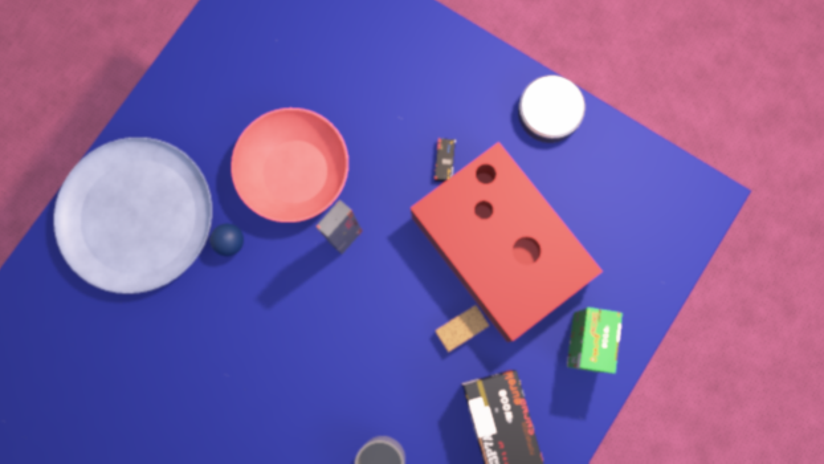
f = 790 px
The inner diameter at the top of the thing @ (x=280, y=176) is 147 mm.
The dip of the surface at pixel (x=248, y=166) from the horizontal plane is 48°.
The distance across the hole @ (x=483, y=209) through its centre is 24 mm.
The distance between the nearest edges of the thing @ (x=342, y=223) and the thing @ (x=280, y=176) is 29 mm.
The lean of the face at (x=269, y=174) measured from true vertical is 88°.
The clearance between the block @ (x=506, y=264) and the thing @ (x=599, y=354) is 21 mm.
